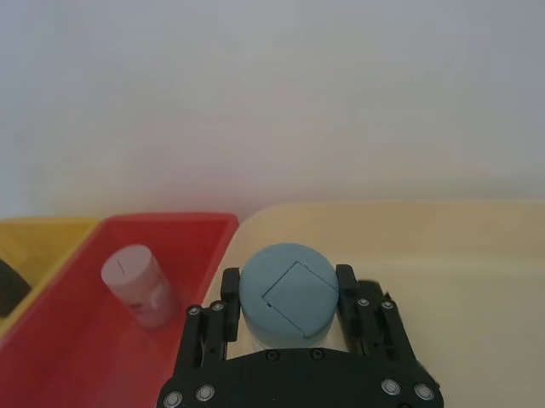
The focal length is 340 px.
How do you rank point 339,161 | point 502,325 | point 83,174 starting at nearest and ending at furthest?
point 502,325 → point 339,161 → point 83,174

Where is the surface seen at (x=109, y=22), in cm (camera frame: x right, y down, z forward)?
(-16.9, -18.6, 33.9)

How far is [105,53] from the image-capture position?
0.362 meters

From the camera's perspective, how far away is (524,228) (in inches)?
12.07

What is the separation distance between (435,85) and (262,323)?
25.9 cm

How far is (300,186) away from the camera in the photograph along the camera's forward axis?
0.406m

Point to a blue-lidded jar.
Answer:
(289,293)

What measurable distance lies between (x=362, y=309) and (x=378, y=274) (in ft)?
0.685

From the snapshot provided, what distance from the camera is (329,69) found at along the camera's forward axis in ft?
1.019

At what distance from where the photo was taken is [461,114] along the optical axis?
300 millimetres

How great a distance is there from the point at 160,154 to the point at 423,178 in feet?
1.041

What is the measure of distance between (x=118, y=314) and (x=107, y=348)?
0.039 m

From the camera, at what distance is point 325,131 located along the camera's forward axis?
351mm

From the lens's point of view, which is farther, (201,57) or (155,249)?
(155,249)

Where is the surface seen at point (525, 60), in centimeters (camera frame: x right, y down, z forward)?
(19.8, -11.3, 26.1)

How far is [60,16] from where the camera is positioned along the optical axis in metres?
0.343

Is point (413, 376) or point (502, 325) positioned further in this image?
point (502, 325)

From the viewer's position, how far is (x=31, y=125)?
0.442m
